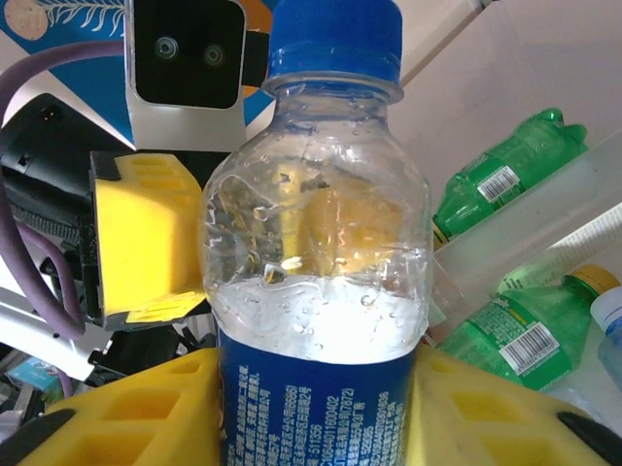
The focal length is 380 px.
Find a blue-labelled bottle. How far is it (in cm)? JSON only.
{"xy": [316, 257], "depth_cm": 7.0}
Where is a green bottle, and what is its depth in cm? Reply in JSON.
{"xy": [526, 337], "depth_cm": 22.5}
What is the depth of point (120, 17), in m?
0.51
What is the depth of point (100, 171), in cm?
9.9
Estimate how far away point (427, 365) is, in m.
0.08
